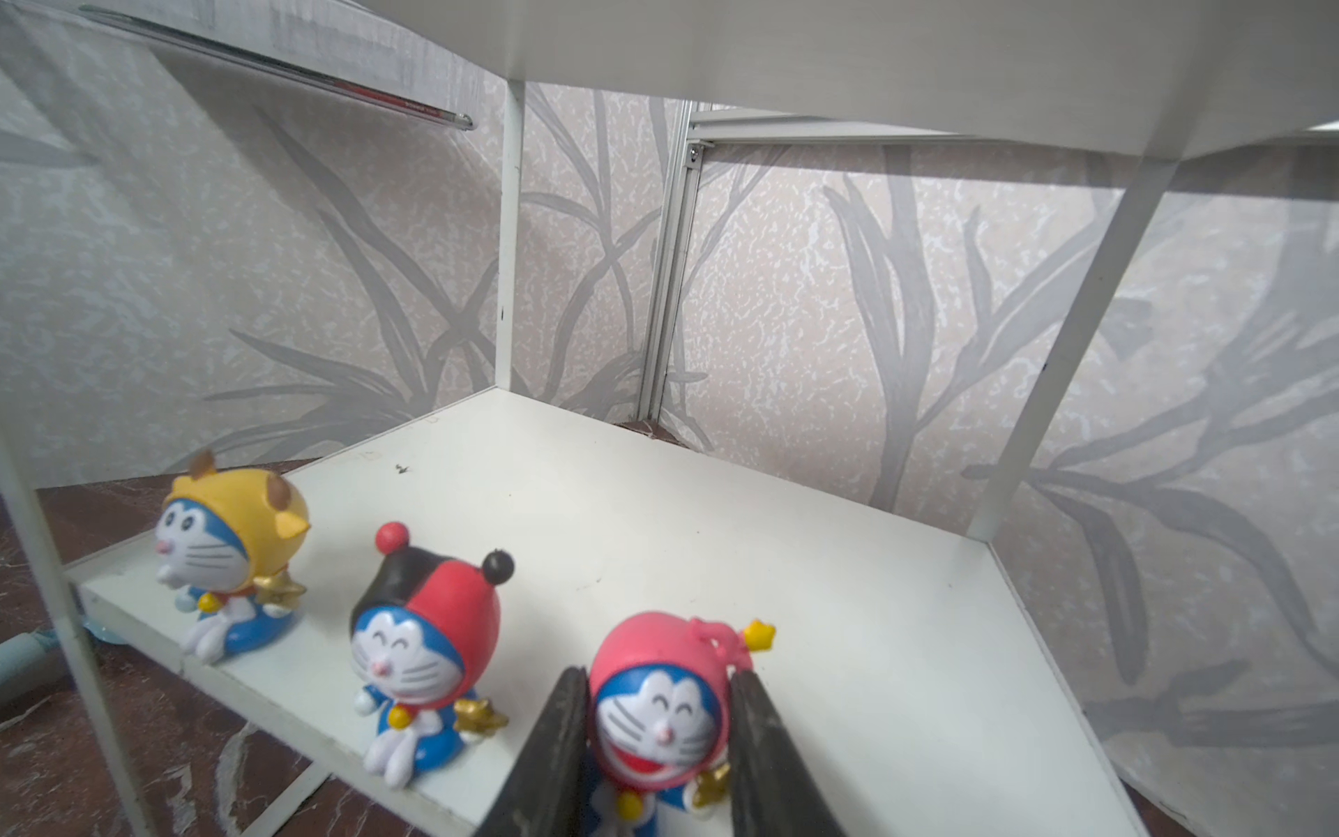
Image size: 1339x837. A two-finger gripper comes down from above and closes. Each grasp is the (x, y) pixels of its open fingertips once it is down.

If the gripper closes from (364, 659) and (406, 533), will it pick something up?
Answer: No

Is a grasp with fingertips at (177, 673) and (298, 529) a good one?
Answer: Yes

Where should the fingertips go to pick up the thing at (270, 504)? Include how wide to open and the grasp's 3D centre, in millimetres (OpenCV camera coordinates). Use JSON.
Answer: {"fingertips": [[109, 654], [333, 534]], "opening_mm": 50, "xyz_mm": [-107, 40, 123]}

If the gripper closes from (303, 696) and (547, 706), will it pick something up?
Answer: Yes

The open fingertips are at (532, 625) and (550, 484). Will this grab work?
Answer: No

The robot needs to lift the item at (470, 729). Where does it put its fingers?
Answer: [[322, 787], [505, 616]]

